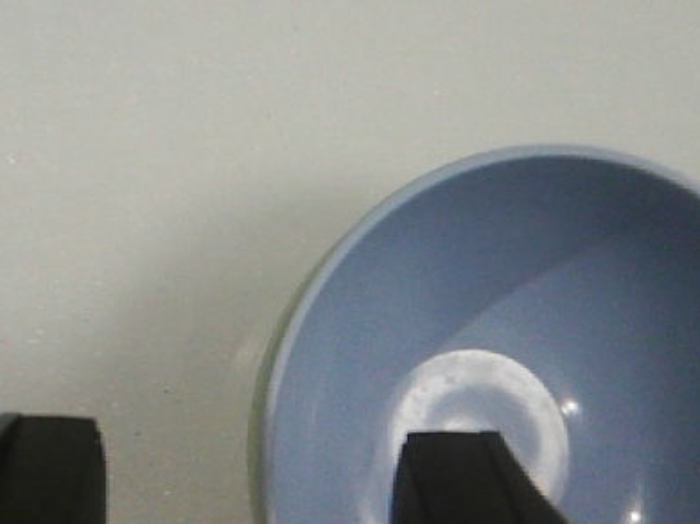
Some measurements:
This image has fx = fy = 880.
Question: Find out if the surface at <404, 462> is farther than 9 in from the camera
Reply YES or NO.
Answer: NO

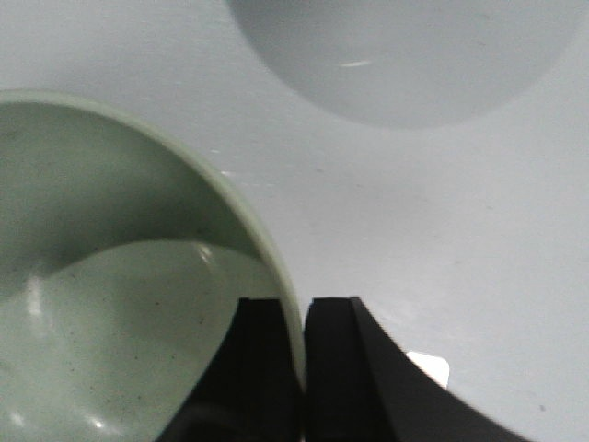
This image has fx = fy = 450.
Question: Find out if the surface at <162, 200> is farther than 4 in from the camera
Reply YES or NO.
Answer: YES

